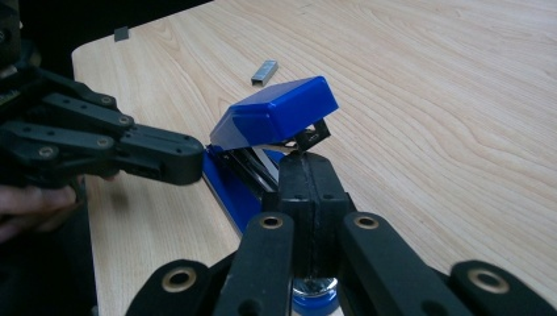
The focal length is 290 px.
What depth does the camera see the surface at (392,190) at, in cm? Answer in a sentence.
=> The scene depth at the surface at (392,190) is 17.6 cm.
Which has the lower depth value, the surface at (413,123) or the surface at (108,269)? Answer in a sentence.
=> Of the surface at (108,269) and the surface at (413,123), the one nearer the lens is the surface at (108,269).
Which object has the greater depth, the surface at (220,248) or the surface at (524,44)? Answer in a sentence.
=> Comparing how far the surface at (220,248) and the surface at (524,44) are from the camera, the farther is the surface at (524,44).
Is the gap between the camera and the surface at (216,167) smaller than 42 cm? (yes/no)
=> yes
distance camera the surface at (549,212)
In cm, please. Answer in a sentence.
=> From the viewpoint of this photo, the surface at (549,212) is 15.2 cm away.
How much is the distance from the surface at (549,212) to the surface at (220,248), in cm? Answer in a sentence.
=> The real-world distance between the surface at (549,212) and the surface at (220,248) is approximately 18.2 cm.
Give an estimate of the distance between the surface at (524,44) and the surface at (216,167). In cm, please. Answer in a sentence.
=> The direct distance between the surface at (524,44) and the surface at (216,167) works out to 30.4 cm.
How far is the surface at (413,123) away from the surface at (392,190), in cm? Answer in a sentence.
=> A string stretched from the surface at (413,123) to the surface at (392,190) would measure 6.7 cm.
